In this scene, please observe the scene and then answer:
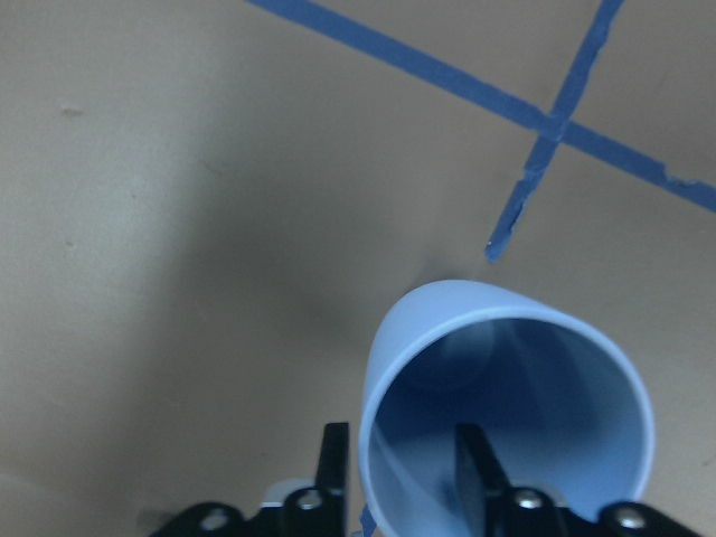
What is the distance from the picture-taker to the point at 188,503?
0.848 ft

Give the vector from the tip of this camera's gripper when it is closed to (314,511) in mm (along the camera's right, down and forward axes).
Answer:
(-22, -6, -48)

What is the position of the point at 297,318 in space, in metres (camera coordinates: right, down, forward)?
(-0.031, 0.024, 0.246)

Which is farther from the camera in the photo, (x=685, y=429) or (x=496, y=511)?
(x=685, y=429)

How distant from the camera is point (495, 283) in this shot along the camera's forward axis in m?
0.25

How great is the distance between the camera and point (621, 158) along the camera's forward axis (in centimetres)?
23.8

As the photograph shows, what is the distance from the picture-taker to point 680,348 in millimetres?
259

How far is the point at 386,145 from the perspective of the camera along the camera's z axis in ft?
0.77

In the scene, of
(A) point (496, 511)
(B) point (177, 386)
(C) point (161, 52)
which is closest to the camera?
(A) point (496, 511)

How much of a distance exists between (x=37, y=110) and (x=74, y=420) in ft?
0.48

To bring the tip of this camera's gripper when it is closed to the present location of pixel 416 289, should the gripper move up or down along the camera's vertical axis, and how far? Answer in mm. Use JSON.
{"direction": "up", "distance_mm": 48}

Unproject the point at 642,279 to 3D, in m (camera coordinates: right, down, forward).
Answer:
(0.136, 0.006, 0.251)

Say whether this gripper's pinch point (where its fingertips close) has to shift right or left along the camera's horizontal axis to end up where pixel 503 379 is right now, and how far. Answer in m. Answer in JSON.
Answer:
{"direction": "right", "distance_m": 0.051}

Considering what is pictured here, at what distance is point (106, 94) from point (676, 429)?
1.053 feet

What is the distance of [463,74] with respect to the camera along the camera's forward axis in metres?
0.23

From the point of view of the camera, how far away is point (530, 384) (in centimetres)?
21.7

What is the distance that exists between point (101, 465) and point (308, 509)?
19.0 cm

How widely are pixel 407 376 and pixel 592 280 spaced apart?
10.0 cm

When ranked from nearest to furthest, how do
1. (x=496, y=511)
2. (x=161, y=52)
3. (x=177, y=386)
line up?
(x=496, y=511), (x=161, y=52), (x=177, y=386)

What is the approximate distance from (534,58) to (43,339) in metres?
0.26

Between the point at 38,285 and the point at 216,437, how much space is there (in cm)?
11.0

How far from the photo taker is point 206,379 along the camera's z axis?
0.819 ft

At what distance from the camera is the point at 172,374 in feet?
0.82

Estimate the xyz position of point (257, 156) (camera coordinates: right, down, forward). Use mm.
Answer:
(-48, -51, 235)

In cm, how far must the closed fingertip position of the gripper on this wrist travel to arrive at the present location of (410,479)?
3.6

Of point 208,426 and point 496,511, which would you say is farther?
point 208,426
